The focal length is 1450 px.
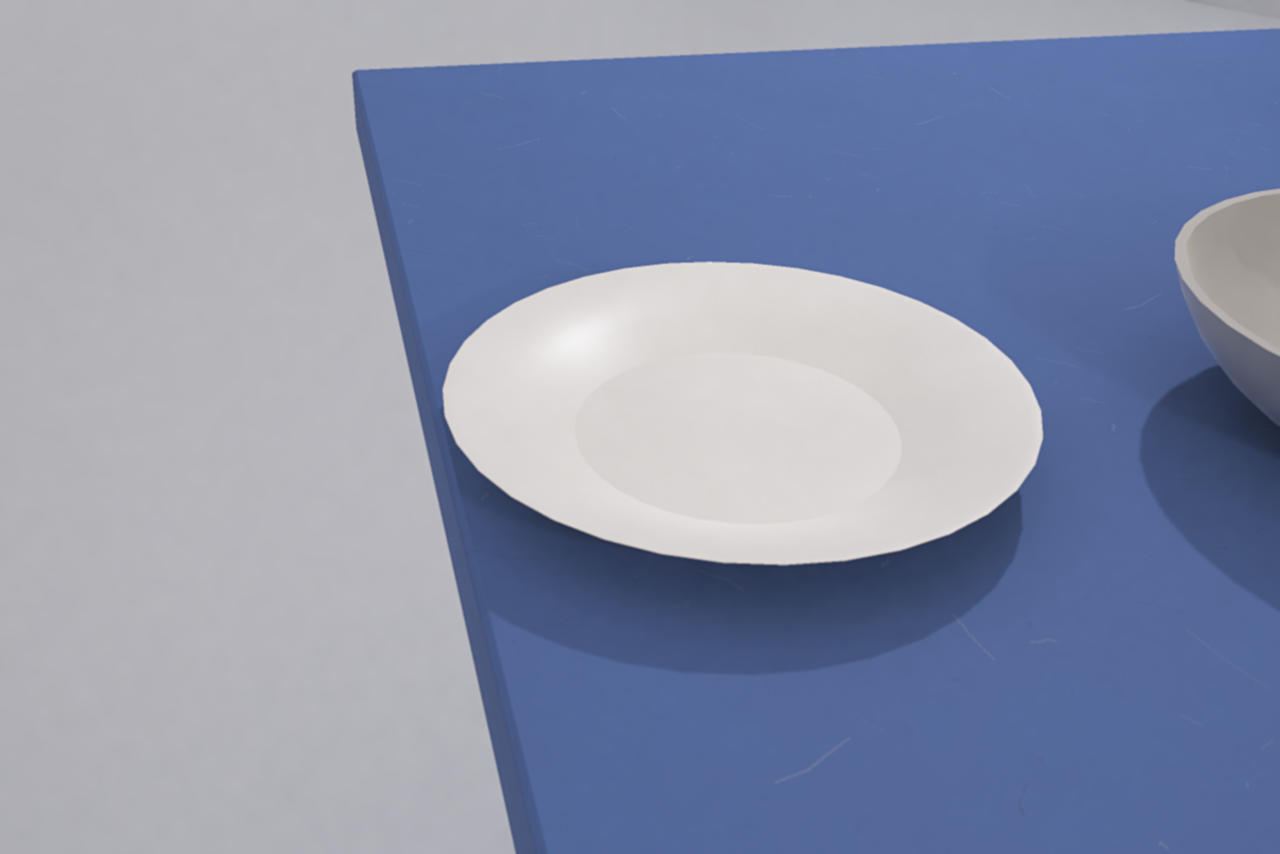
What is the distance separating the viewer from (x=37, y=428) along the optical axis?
156.8 cm

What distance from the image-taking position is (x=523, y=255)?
486mm

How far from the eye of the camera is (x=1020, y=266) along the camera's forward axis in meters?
0.490

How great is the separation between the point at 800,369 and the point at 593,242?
11.2 cm

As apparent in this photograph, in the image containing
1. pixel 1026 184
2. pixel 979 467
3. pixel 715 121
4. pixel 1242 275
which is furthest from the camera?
pixel 715 121

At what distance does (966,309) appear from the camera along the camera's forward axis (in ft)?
1.511

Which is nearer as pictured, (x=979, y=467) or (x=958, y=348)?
(x=979, y=467)

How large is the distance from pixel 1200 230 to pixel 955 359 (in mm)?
85

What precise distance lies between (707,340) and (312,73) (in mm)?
2370

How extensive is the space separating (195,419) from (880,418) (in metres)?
1.321

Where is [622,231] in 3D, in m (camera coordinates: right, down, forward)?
(-0.006, -0.068, 0.505)

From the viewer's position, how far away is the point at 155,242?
6.515ft

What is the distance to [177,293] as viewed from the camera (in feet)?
6.085

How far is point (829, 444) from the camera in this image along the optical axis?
0.381 meters

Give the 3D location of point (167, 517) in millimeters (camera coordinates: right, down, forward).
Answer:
(-467, 89, 1433)

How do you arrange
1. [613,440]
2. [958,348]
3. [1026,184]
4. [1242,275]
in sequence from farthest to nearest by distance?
[1026,184] → [1242,275] → [958,348] → [613,440]

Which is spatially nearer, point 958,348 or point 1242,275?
point 958,348

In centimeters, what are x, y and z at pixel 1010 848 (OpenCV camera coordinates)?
(6.9, 7.8, 26.9)

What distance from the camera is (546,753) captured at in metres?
0.286

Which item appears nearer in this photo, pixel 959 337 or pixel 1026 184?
pixel 959 337

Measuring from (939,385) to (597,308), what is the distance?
101mm

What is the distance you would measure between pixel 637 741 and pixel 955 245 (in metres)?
0.271

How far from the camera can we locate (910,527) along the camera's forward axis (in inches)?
12.97
